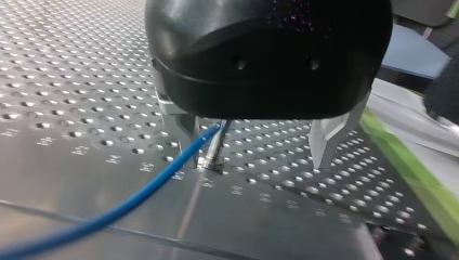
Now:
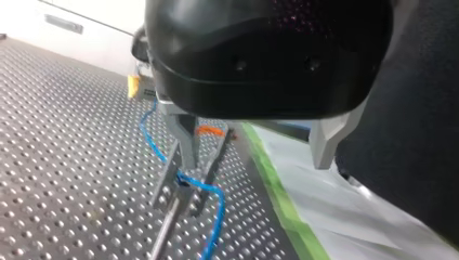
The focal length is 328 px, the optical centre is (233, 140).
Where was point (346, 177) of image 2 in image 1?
[435, 118]
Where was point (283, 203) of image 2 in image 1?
[366, 116]
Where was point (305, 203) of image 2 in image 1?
[391, 122]
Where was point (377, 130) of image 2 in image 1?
out of view
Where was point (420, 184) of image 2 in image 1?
out of view
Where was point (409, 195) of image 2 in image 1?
out of view
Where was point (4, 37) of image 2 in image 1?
out of view
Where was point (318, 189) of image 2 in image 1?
[405, 117]
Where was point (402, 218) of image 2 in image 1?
out of view
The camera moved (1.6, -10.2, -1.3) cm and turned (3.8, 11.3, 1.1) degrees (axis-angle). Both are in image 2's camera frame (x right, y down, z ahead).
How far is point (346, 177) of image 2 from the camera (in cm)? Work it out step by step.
Match in image 1: (435, 118)
Lens distortion: small
Without the rotation = (435, 118) rotated by (-3.8, -11.3, -1.1) degrees = (354, 138)
Shift in y = 138 - 177 = -39 px
Pixels from centre = 138 - 140 = -2 px
Depth = (focal length × move down - pixels from centre × move ahead) / shift = (328 × (-10.2) - (-2) × (-1.3)) / (-39) = (-3345.6 - 2.6) / (-39) = -3348.2 / (-39) = 85.9 cm
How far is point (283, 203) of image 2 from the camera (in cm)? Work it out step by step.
Match in image 1: (366, 116)
Lens distortion: small
Without the rotation = (366, 116) rotated by (-3.8, -11.3, -1.1) degrees = (295, 137)
Shift in y = 137 - 203 = -66 px
Pixels from centre = 137 - 140 = -3 px
Depth = (focal length × move down - pixels from centre × move ahead) / shift = (328 × (-10.2) - (-3) × (-1.3)) / (-66) = (-3345.6 - 3.9) / (-66) = -3349.5 / (-66) = 50.8 cm
